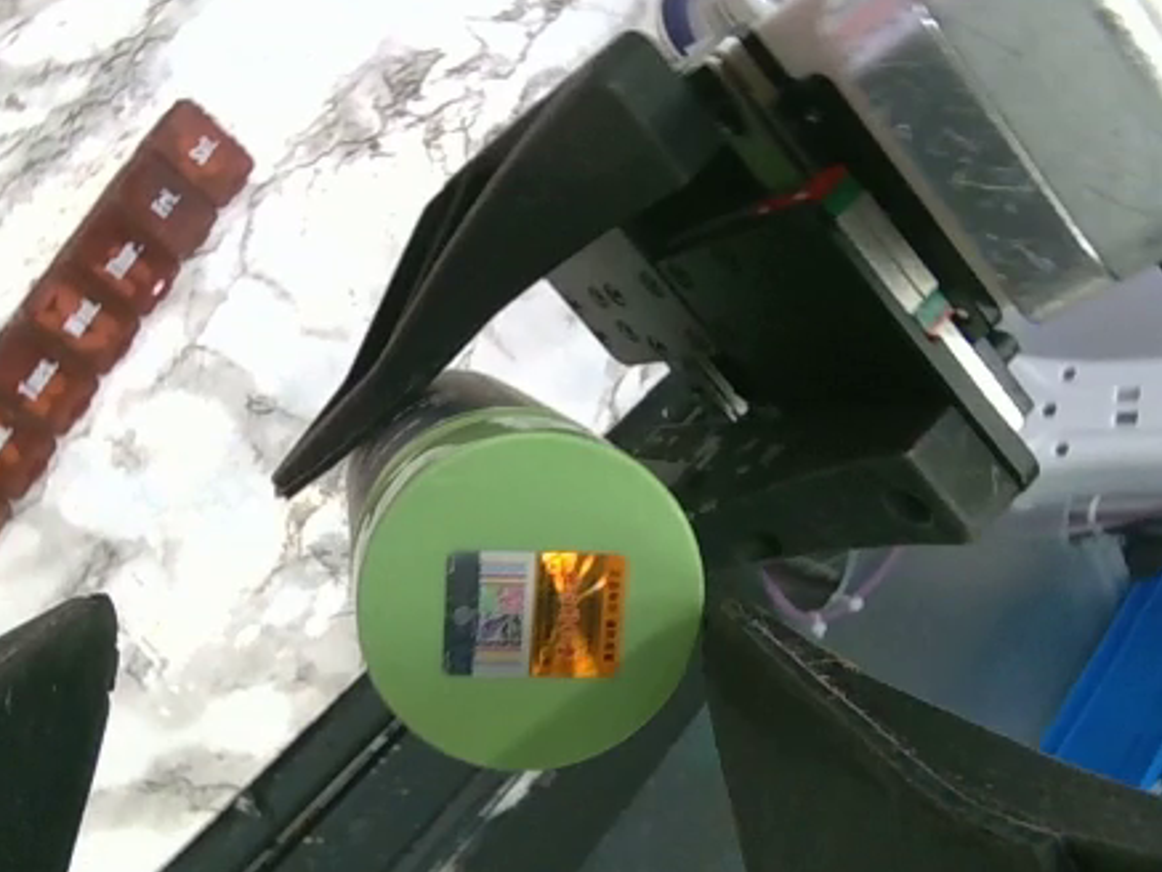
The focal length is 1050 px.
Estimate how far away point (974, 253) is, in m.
0.11
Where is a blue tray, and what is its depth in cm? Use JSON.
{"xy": [1126, 711], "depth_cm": 73.2}
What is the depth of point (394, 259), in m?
0.49
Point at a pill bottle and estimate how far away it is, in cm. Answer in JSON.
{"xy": [530, 570], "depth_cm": 14.4}
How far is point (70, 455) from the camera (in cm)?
40.7
